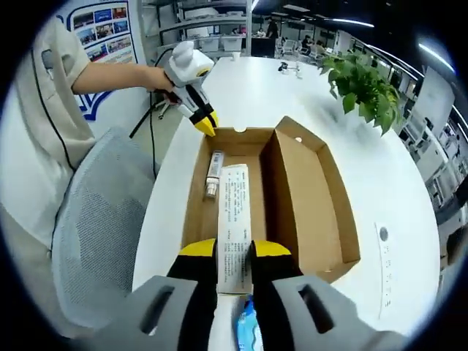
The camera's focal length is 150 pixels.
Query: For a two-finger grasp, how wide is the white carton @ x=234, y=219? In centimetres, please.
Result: 2.7 centimeters.
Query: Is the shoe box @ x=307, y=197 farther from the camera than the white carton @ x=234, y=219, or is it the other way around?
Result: The shoe box.
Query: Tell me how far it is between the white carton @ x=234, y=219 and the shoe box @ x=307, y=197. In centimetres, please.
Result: 17.7 centimeters.
